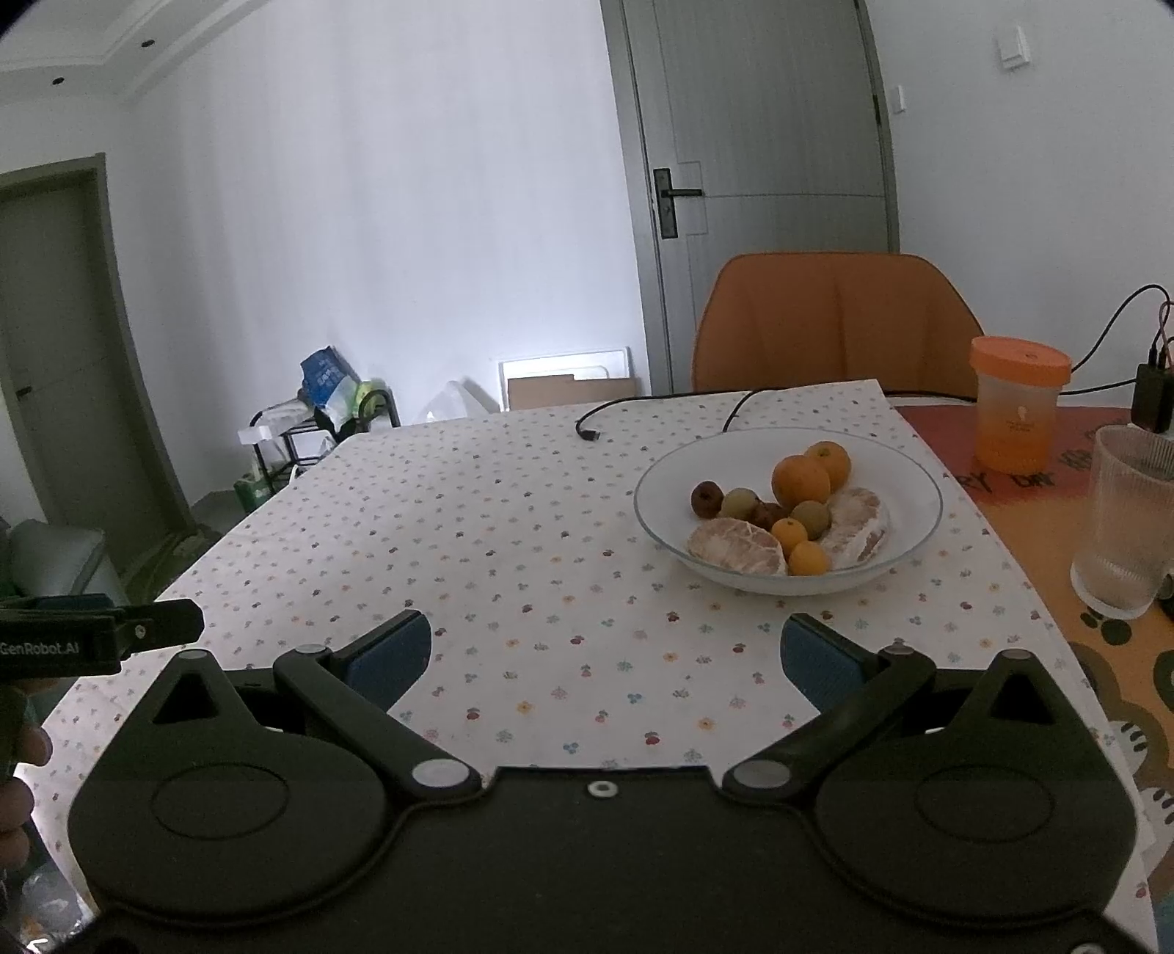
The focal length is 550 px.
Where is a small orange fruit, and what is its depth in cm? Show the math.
Position in the image: (800, 478)
Edge pixels: (796, 455), (804, 501)
Size in the image = sqrt((804 - 796)^2 + (501 - 455)^2) = 47 px
True size: about 3.2 cm
Depth = focal length * true size / size in the image = 550 * 3.2 / 47 = 37.4 cm
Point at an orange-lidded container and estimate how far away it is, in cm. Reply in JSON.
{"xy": [1021, 376], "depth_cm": 34.1}
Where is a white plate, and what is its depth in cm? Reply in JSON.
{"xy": [739, 459], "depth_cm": 41.8}
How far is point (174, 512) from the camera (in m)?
2.123
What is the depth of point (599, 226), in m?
1.632
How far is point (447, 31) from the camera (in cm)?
134.8
